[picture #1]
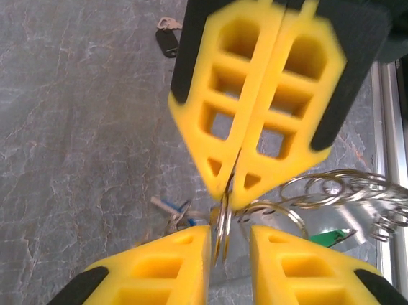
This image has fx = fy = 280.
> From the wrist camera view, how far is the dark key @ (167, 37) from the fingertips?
roughly 30.4 cm
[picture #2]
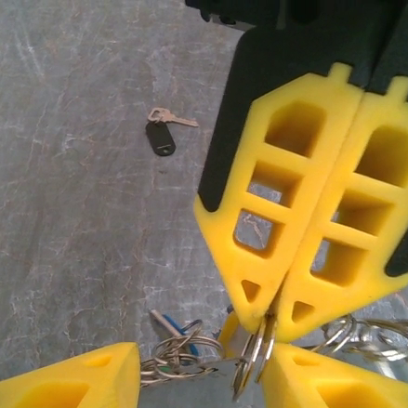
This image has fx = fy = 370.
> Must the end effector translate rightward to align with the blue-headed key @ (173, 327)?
no
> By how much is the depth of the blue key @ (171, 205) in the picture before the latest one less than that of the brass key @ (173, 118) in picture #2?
13.8 cm
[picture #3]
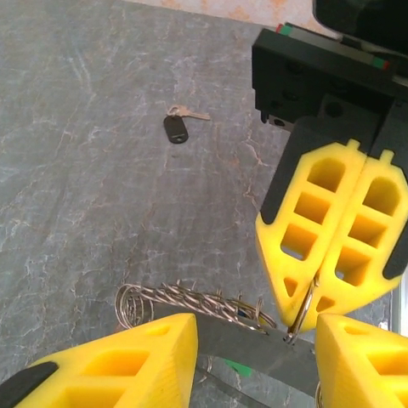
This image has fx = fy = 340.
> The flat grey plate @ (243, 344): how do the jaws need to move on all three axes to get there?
left 0.5 cm, down 3.4 cm and forward 2.5 cm
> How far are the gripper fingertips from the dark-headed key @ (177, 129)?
roughly 32.3 cm
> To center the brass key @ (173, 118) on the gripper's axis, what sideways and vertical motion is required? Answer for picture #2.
left 3.0 cm and up 0.4 cm
